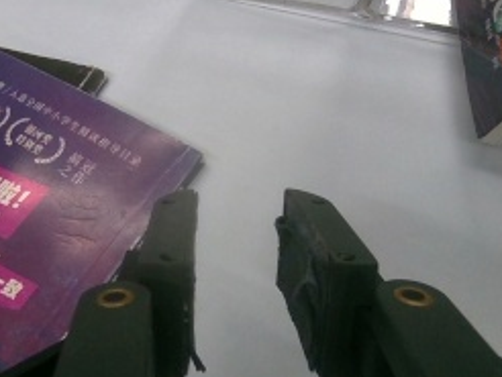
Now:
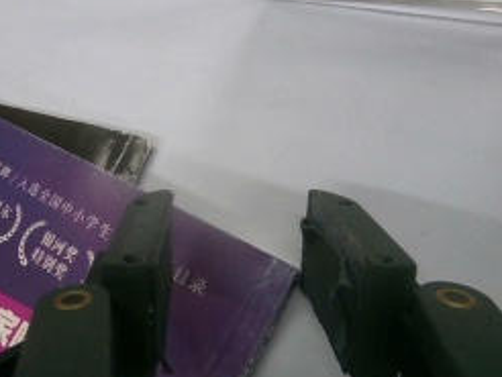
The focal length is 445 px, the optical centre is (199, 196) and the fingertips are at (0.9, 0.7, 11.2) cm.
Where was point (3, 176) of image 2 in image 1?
out of view
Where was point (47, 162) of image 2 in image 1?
[35, 81]
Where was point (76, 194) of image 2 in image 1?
[55, 102]
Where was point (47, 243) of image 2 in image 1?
[29, 132]
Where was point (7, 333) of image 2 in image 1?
out of view
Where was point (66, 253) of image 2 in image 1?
[43, 138]
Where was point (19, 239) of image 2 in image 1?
[6, 128]
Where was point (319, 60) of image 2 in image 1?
[226, 32]
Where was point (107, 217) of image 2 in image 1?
[76, 117]
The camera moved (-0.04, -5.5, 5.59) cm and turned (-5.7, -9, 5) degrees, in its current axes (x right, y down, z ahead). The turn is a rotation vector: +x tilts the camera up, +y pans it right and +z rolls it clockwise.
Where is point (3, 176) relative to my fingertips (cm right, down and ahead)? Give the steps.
Match in image 1: out of view, so can't triangulate
Depth ≈ 14.4 cm
Right of the camera = (x − centre x) × depth ÷ focal length = (3 − 199) × 14.4 ÷ 445 = -6.3 cm
Down from the camera = (y − centre y) × depth ÷ focal length = (176 − 196) × 14.4 ÷ 445 = -0.6 cm
From the fingertips = (right, down, depth) − fingertips = (-6.3, -0.6, 14.4) − (0.9, 0.7, 11.2) = (-7.2, -1.3, 3.2) cm
Between the fingers? no
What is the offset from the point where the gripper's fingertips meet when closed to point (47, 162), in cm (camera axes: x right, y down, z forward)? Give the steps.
Match in image 1: (35, 81)
Lens distortion: small
Corrected for the turn = (35, 81) rotated by (5.7, 9, -5) degrees = (96, 51)
Parallax in y = 51 − 162 = -111 px
Pixels from centre = 51 − 196 = -145 px
Depth = (focal length × move down − pixels from centre × move ahead) ÷ parallax = (445 × (-5.5) − (-145) × 5.59) ÷ (-111) = (-2447.5 − (-810.55)) ÷ (-111) = -1636.95 ÷ (-111) = 14.7 cm
Right of the camera = (x − centre x) × depth ÷ focal length = (47 − 199) × 14.7 ÷ 445 = -5.0 cm
Down from the camera = (y − centre y) × depth ÷ focal length = (162 − 196) × 14.7 ÷ 445 = -1.1 cm
From the fingertips = (right, down, depth) − fingertips = (-5.0, -1.1, 14.7) − (0.9, 0.7, 11.2) = (-5.9, -1.8, 3.5) cm
Between the fingers? no
